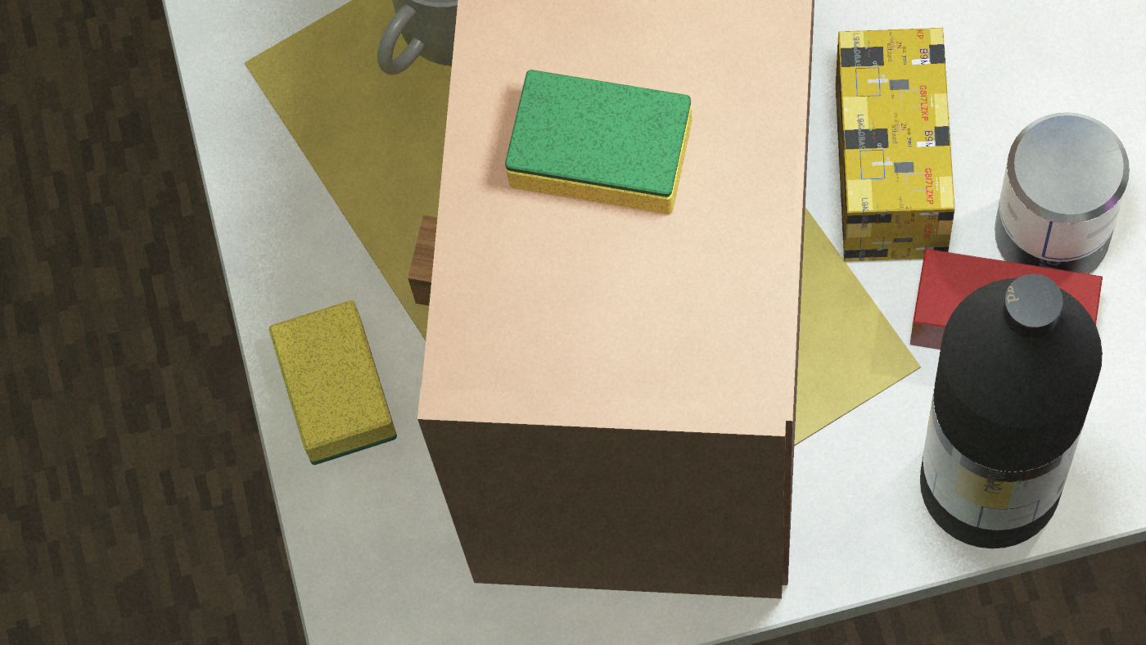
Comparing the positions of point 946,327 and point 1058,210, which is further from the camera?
point 1058,210

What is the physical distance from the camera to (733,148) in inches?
60.81

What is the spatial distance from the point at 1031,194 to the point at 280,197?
49.5 cm

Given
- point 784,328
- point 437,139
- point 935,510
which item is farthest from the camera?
point 437,139

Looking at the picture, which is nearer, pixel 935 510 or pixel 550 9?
pixel 550 9

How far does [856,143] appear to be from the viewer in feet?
5.89

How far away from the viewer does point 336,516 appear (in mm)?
1818

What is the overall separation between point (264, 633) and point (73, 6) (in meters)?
0.68

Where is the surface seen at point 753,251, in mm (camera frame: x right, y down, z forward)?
(95, -37, 1523)

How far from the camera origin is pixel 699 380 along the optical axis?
149.9 cm

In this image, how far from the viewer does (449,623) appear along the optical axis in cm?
178.8

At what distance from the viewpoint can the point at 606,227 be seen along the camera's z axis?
153.3 centimetres

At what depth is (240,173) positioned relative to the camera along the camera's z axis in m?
1.91

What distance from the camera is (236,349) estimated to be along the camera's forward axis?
273.6 cm

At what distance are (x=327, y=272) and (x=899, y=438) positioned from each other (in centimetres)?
38.6

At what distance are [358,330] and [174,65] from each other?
1085 mm

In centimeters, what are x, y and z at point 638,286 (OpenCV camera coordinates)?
(3.5, -1.9, 152.0)
